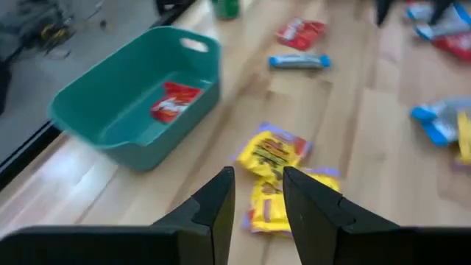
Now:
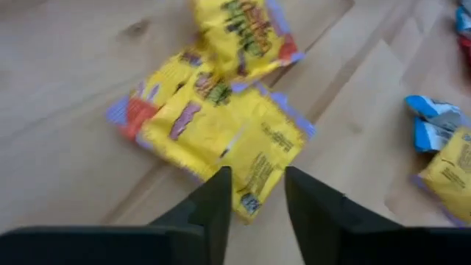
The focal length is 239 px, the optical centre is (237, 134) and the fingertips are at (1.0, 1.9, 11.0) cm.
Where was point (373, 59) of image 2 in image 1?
[367, 105]
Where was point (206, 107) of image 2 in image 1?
[273, 198]
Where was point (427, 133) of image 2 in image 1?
[439, 130]
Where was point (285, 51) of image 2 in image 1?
[298, 148]
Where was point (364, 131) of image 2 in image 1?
[388, 154]
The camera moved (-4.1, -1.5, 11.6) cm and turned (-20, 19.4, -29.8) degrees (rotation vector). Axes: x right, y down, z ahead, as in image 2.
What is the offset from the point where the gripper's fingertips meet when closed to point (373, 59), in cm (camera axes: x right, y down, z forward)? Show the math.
Match in image 1: (367, 105)
Lens distortion: small
Corrected for the turn = (367, 105) rotated by (20, -19.4, 29.8) degrees = (300, 73)
Disparity in x = 300 − 373 = -73 px
Pixels from centre = 300 − 237 = 63 px
Depth = (focal length × move right − pixels from centre × move ahead) / disparity = (239 × (-4.1) − 63 × 11.6) / (-73) = (-979.9 − 730.8) / (-73) = -1710.7 / (-73) = 23.4 cm
Right of the camera ≈ 13.4 cm
Down from the camera ≈ -7.5 cm
Offset = (right, down, depth) − fingertips = (13.4, -7.5, 23.4) − (1.0, 1.9, 11.0) = (12.4, -9.4, 12.4) cm
Between the fingers? no
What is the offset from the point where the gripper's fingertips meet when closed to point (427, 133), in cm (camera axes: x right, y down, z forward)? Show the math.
Match in image 1: (439, 130)
Lens distortion: small
Corrected for the turn = (439, 130) rotated by (20, -19.4, 29.8) degrees = (330, 122)
Disparity in x = 330 − 427 = -97 px
Pixels from centre = 330 − 237 = 93 px
Depth = (focal length × move right − pixels from centre × move ahead) / disparity = (239 × (-4.1) − 93 × 11.6) / (-97) = (-979.9 − 1078.8) / (-97) = -2058.7 / (-97) = 21.2 cm
Right of the camera ≈ 17.1 cm
Down from the camera ≈ -0.1 cm
Offset = (right, down, depth) − fingertips = (17.1, -0.1, 21.2) − (1.0, 1.9, 11.0) = (16.1, -2.0, 10.2) cm
Between the fingers? no
